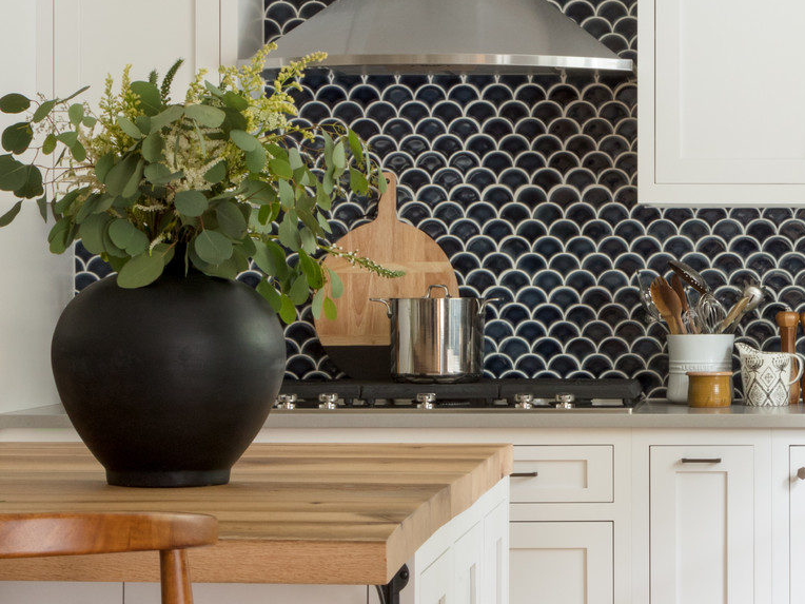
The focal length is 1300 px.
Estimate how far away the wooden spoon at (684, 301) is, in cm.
353.8
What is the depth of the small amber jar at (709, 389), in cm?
332.0
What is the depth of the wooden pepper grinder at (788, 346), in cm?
351.4
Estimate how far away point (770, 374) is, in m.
3.381
